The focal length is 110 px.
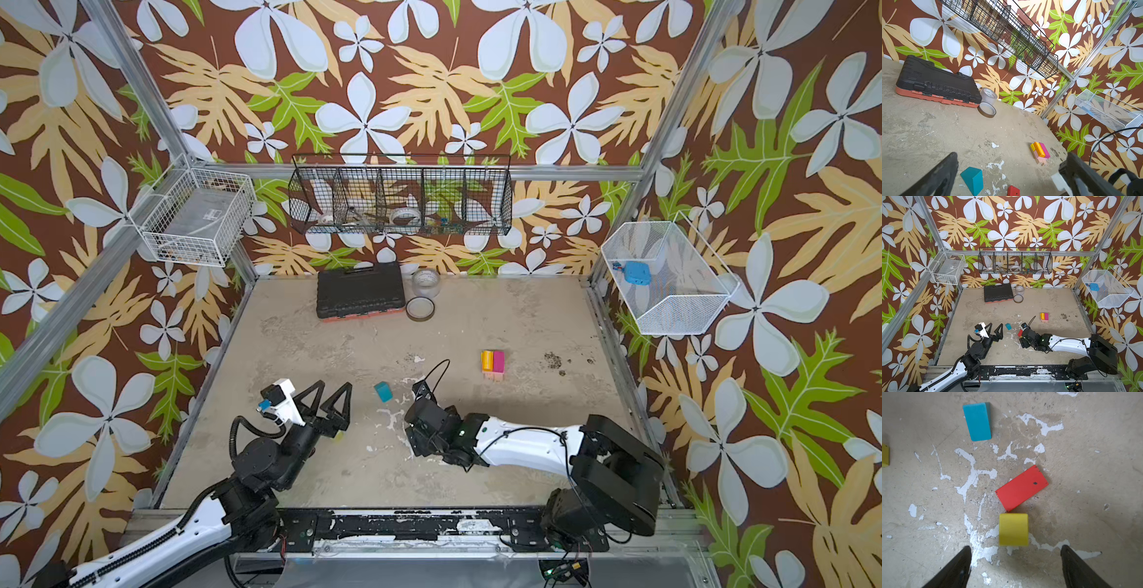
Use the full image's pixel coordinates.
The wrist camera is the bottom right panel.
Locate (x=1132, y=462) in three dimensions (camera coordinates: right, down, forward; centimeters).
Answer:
(16.2, -3.5, 14.2)

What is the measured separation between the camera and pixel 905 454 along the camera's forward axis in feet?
0.55

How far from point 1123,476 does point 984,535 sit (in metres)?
0.20

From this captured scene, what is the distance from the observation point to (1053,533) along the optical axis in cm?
13.7

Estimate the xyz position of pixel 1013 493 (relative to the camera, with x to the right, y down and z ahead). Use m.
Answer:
(0.002, 0.004, 0.133)

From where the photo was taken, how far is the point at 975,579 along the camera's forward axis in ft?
0.45

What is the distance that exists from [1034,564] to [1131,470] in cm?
17.1

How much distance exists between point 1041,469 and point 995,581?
0.475 feet

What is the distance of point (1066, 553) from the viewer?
0.08m

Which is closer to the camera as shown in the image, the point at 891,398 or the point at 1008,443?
the point at 1008,443

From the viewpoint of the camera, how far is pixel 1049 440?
0.508 ft

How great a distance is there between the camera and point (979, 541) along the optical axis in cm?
14.2

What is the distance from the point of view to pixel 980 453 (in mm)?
159

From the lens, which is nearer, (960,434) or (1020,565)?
(1020,565)

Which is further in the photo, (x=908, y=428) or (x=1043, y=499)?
(x=908, y=428)

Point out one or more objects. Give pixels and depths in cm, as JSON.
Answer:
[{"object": "table", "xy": [1113, 460], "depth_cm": 14.5}, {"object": "yellow block", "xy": [1014, 529], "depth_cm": 11.4}, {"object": "red block", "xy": [1021, 488], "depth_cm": 13.3}, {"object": "teal block", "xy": [977, 421], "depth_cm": 14.7}]

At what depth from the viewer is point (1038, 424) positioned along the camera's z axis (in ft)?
0.52

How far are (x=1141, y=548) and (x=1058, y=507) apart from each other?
10.5 centimetres
